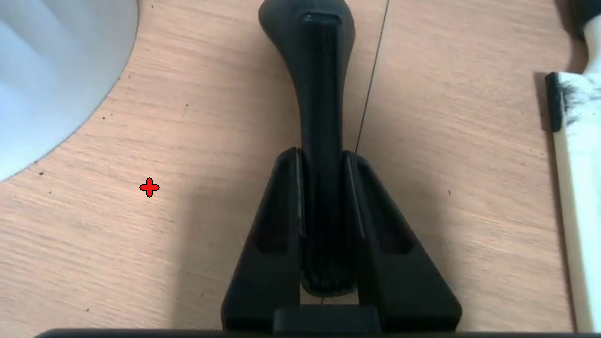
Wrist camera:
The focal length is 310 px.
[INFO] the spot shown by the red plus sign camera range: 14.7 cm
